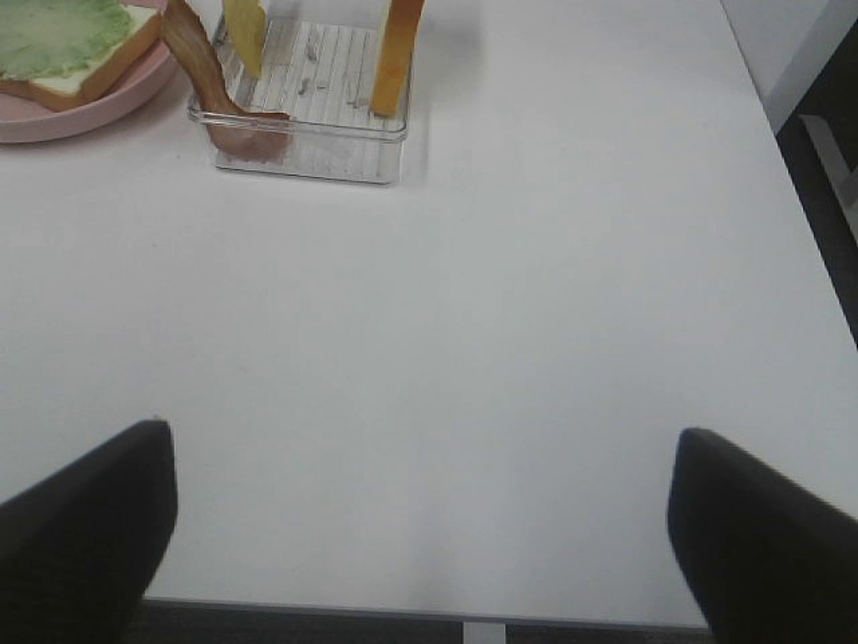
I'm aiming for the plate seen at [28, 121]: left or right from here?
That's left.
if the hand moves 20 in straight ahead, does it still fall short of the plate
No.
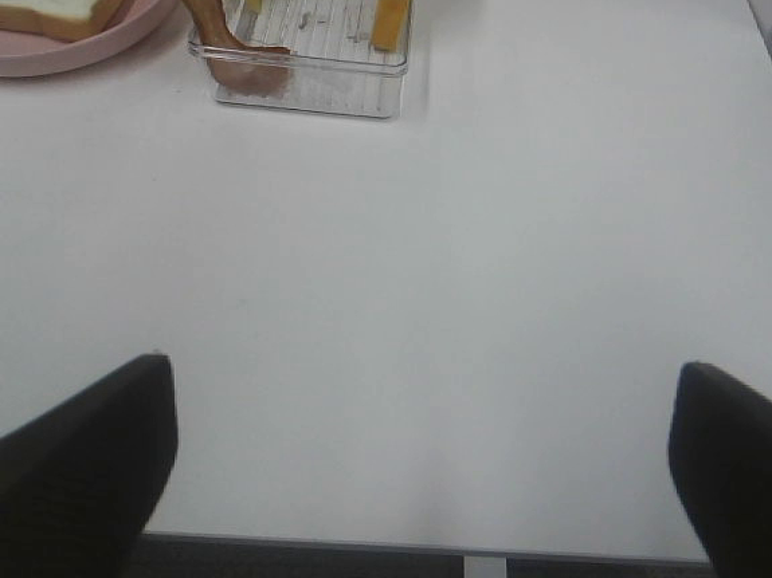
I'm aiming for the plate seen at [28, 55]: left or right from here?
That's left.
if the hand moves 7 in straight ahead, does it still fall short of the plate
Yes.
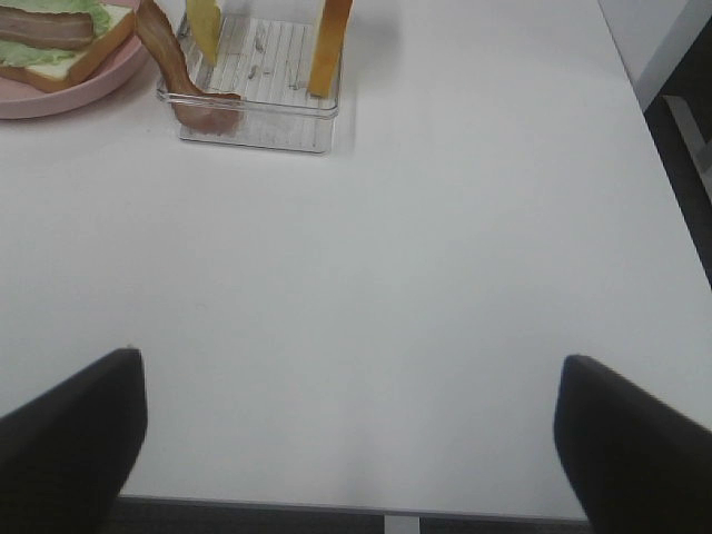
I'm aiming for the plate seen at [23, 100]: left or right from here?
That's left.
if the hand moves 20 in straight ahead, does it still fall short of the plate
No.
